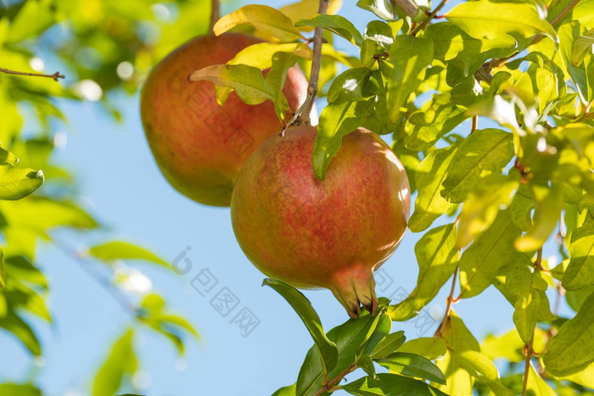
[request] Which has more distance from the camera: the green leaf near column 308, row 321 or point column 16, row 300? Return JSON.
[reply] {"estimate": "point column 16, row 300"}
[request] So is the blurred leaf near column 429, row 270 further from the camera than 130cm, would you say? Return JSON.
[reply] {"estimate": false}
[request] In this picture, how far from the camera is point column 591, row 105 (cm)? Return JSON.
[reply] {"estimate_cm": 57.6}
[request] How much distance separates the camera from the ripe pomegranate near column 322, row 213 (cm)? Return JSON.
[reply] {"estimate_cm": 53.3}
